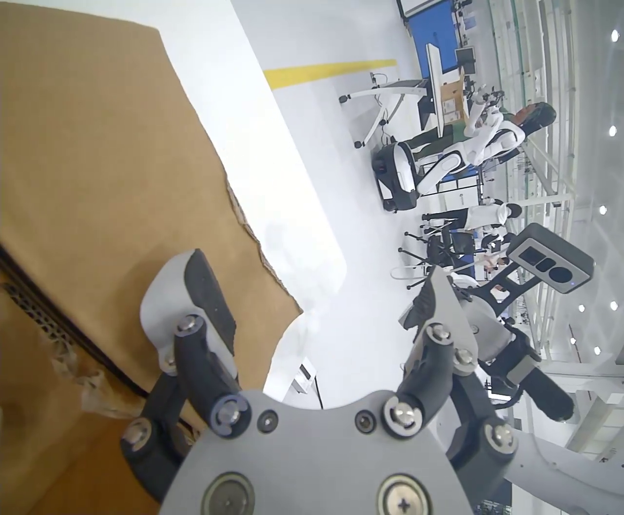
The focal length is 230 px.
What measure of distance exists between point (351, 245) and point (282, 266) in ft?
5.602

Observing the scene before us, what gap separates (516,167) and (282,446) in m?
7.236

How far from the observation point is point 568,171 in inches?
182.26

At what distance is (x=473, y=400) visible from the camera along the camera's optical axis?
7.0cm

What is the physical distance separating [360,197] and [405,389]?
2265 mm

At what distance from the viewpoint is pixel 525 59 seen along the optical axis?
4.267 metres

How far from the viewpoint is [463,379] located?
7.6 centimetres

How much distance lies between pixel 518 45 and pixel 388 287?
5982mm

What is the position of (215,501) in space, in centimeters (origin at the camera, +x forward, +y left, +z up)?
(4.7, 2.3, -5.4)

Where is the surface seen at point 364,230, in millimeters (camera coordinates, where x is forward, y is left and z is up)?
(2269, -454, 259)

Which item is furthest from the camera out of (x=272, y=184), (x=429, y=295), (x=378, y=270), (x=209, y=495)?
(x=378, y=270)

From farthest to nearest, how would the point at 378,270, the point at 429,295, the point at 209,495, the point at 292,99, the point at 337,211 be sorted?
the point at 378,270, the point at 337,211, the point at 292,99, the point at 429,295, the point at 209,495

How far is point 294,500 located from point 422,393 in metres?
0.043

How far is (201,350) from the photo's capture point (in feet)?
0.243

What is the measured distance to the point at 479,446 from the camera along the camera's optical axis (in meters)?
0.059

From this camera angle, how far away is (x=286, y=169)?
40.7cm

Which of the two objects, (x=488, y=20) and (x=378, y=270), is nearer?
(x=378, y=270)

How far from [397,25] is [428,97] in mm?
3206

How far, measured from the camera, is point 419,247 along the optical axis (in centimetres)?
349.8

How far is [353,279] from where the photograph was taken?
204.7 cm

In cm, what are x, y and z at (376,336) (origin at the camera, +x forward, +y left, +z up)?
(224.9, -56.0, -76.7)

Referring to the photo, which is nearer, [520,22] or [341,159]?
[341,159]

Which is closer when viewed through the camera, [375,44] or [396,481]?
[396,481]
